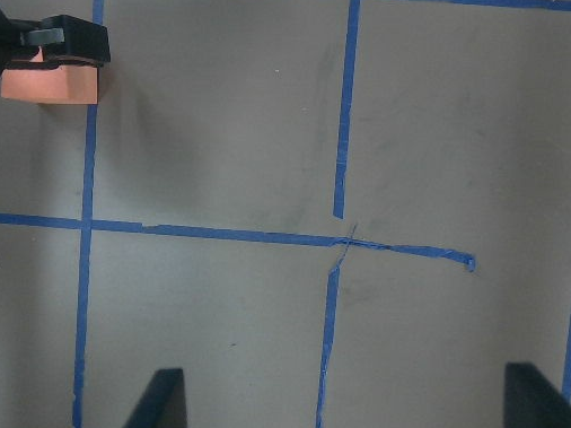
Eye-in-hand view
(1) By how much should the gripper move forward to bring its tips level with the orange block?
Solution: ~297 mm
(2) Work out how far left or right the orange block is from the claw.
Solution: left 214 mm
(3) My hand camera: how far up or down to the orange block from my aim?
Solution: up 116 mm
